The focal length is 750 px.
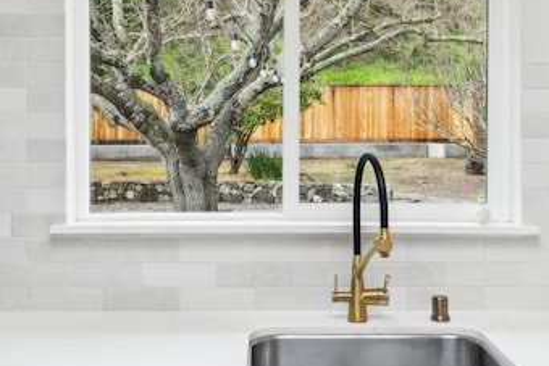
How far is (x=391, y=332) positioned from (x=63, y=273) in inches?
35.2

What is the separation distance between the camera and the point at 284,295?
2058 mm

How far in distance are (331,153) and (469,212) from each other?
1.40ft

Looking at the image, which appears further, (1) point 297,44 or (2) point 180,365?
(1) point 297,44

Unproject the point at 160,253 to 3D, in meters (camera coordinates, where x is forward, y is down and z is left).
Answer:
(2.06, 0.19, 0.31)

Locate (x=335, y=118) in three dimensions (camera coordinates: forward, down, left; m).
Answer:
(2.14, -0.19, -0.17)

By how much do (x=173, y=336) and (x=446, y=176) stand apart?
2.93 ft

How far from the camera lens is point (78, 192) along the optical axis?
2126 mm

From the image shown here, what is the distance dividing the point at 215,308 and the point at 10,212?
0.62 m

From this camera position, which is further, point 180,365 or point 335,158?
point 335,158

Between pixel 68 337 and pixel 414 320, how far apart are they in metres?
0.89

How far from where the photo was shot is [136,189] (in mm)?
2171

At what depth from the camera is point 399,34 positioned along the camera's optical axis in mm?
2124

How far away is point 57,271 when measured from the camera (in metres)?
2.06

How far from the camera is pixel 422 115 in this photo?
2146 mm

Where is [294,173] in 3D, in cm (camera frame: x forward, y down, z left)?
(213, -3, -6)

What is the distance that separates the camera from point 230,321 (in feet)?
6.57

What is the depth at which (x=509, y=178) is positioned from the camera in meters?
2.11

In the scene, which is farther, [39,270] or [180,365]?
[39,270]

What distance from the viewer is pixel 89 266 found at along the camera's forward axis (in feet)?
6.75

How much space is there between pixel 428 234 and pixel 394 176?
0.21 m
